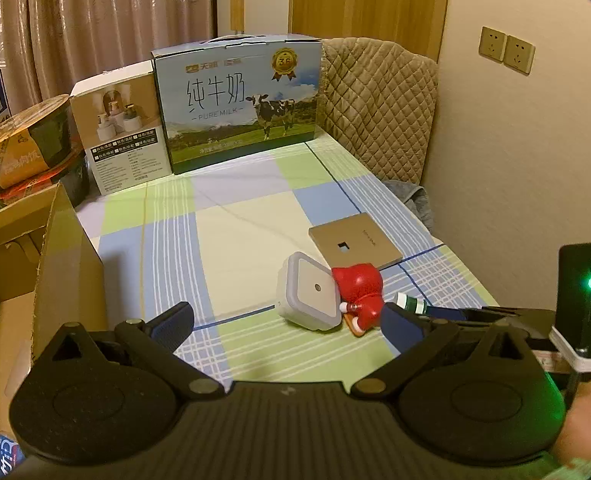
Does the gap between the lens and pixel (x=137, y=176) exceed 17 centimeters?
yes
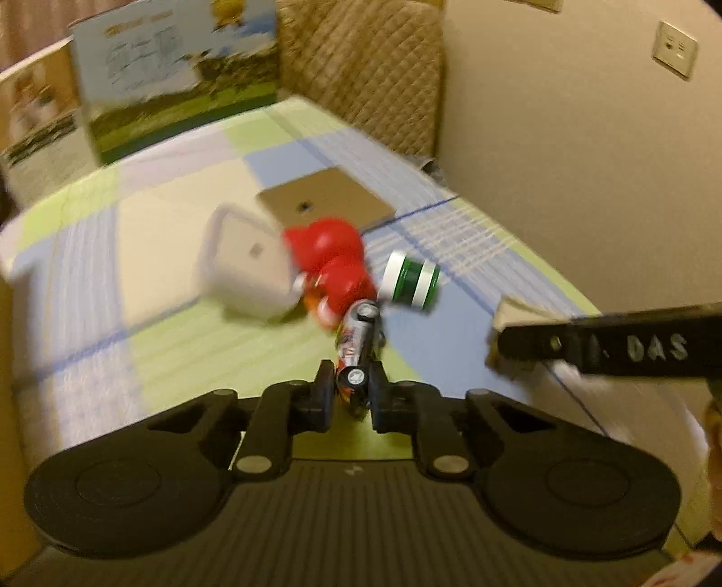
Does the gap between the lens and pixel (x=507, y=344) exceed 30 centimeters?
no
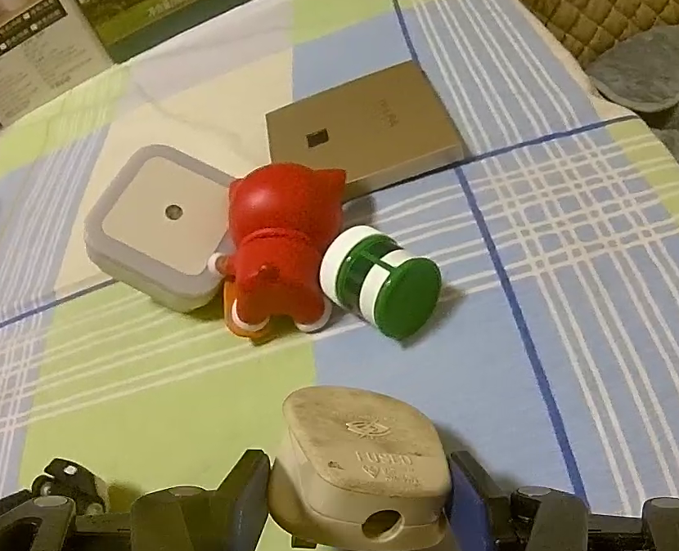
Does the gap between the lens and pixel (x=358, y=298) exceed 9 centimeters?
yes
